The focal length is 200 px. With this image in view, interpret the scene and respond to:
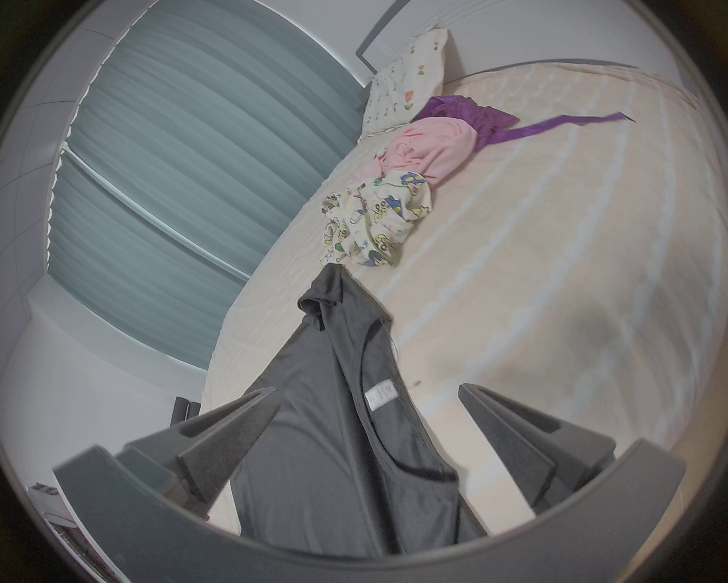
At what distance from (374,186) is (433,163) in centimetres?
11.8

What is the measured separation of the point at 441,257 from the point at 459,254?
0.024 metres

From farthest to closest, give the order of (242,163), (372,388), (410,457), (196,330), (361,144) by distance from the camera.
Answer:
(196,330)
(242,163)
(361,144)
(372,388)
(410,457)

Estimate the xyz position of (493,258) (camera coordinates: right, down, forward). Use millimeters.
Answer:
(136, -35, 182)

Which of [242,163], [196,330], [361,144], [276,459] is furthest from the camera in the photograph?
[196,330]

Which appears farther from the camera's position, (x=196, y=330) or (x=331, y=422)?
(x=196, y=330)

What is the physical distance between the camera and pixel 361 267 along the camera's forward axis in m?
0.342

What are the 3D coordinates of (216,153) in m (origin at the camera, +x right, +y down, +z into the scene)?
(-1.045, -0.982, 1.004)

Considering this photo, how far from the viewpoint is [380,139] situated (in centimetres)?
75.5

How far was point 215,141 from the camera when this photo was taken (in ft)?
3.135

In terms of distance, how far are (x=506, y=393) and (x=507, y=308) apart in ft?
0.238

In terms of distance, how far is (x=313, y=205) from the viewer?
0.922 meters

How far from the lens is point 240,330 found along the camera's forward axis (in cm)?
78.1

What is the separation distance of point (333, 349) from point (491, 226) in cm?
26.0

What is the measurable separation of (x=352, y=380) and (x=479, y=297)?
16.9cm

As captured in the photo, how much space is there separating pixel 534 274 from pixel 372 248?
0.628ft

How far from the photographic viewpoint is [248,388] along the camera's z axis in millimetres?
433

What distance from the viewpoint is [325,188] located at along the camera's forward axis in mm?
961

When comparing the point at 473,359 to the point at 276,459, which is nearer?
the point at 473,359

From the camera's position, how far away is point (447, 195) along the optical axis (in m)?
0.280

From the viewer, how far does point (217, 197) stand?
3.853ft

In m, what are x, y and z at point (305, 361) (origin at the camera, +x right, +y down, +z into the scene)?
(-0.097, 0.116, 0.310)

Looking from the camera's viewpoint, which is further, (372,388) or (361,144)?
(361,144)
